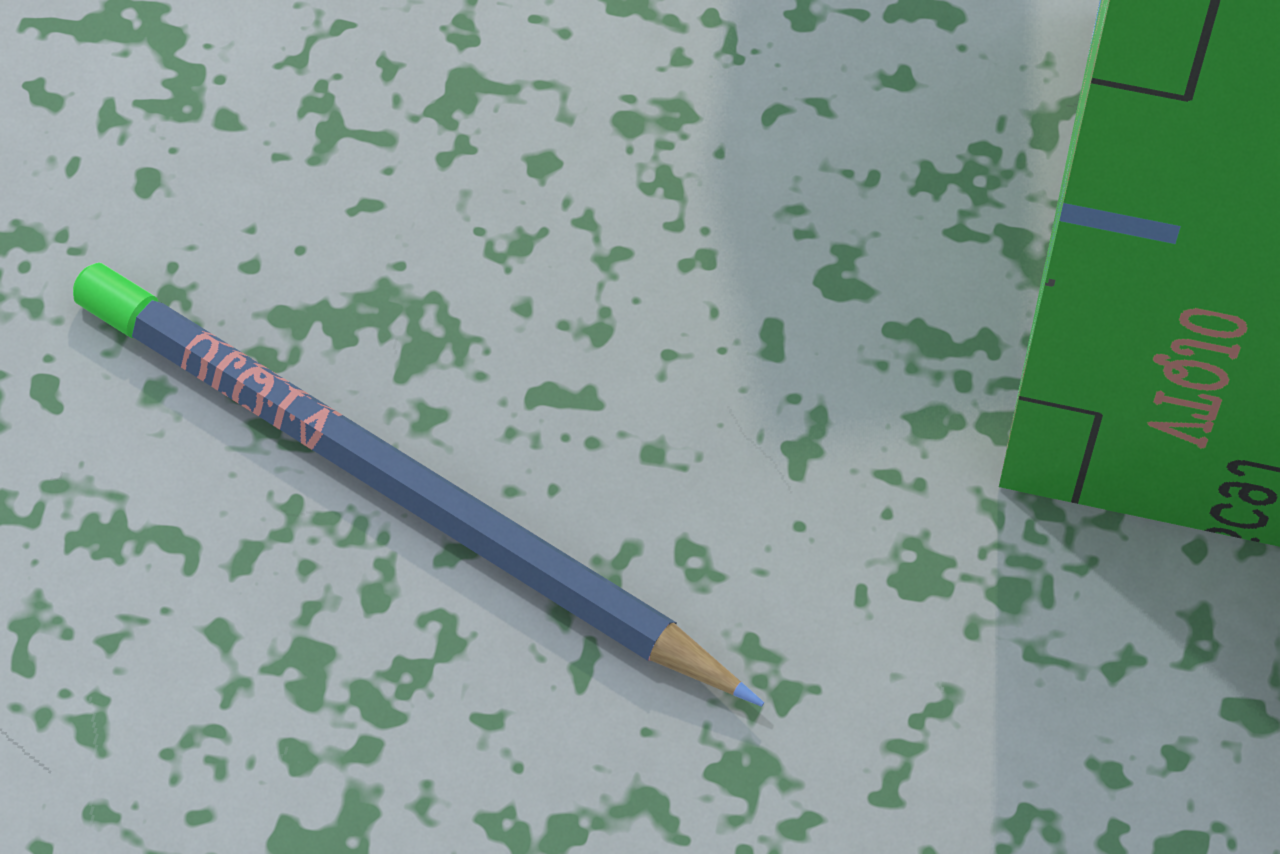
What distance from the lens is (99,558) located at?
0.429 m

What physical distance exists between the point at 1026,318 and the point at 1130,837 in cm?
9.2

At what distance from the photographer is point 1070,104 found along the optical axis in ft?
1.552

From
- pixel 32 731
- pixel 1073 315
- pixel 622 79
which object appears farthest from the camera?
pixel 622 79

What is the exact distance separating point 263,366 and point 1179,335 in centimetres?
14.8

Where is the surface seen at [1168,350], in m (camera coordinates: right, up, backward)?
(0.075, 0.011, -0.390)

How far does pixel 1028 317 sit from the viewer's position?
0.451 m

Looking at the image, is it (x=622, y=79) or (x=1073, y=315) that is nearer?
(x=1073, y=315)

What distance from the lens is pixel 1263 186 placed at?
13.89 inches

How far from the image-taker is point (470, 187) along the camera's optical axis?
465mm

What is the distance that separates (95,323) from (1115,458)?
0.167 metres

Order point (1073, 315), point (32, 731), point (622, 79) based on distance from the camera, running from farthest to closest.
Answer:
1. point (622, 79)
2. point (32, 731)
3. point (1073, 315)

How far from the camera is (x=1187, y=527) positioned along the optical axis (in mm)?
431

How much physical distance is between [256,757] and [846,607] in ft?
0.306

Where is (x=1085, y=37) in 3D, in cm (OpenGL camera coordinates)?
(7.8, 6.9, -48.1)

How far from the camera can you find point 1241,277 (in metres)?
0.371

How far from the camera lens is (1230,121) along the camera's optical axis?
343mm

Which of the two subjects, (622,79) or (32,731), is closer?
(32,731)

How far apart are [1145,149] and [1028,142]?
11.8 cm

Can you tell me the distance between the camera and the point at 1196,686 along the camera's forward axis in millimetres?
417

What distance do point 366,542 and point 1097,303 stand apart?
122mm

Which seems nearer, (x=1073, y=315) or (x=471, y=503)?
(x=1073, y=315)

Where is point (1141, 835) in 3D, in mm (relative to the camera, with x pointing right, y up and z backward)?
(74, -61, -405)
